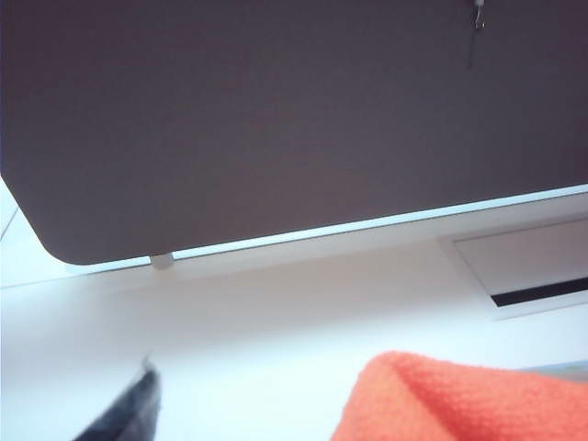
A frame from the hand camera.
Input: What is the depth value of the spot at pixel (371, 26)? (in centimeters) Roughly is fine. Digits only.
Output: 34
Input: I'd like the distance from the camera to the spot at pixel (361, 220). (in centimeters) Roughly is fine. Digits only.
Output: 46
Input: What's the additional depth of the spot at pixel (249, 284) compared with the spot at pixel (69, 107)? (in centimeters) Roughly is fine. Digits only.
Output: 10
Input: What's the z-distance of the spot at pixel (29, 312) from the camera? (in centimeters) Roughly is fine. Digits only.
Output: 42
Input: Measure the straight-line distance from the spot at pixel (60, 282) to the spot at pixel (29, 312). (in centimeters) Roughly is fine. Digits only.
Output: 4
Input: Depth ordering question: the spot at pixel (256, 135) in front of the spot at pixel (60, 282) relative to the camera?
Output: Yep.
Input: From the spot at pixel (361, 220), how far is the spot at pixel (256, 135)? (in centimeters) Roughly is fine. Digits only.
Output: 16
